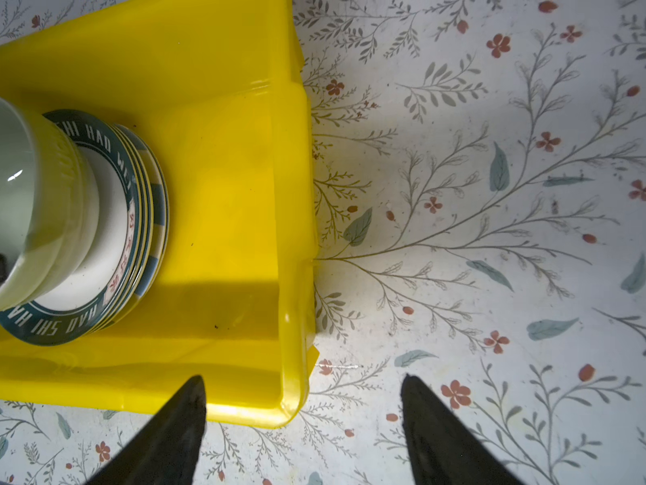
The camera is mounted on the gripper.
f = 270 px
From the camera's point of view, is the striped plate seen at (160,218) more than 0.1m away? Yes
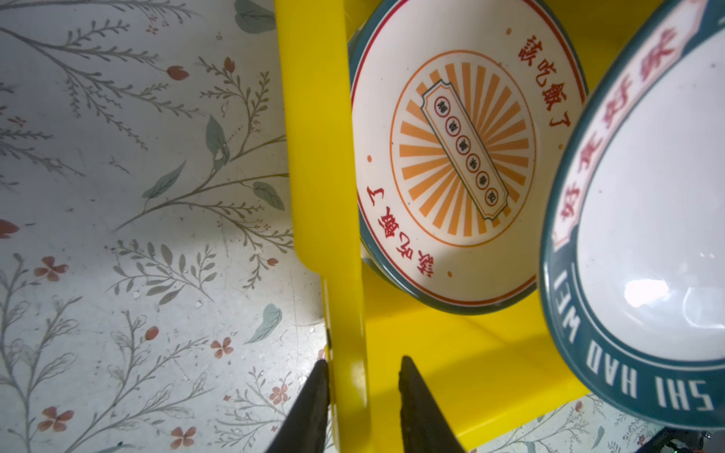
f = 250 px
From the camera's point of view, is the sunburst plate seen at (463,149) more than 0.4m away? No
